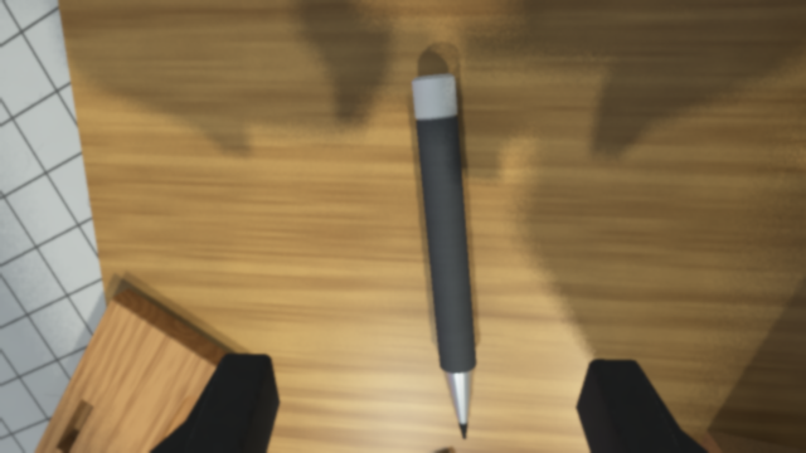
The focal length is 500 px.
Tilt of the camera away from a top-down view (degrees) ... 17
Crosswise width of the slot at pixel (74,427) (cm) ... 0.6
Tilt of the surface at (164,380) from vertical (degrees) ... 90
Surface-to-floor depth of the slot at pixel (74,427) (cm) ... 0.8
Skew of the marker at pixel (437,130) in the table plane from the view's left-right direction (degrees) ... 84
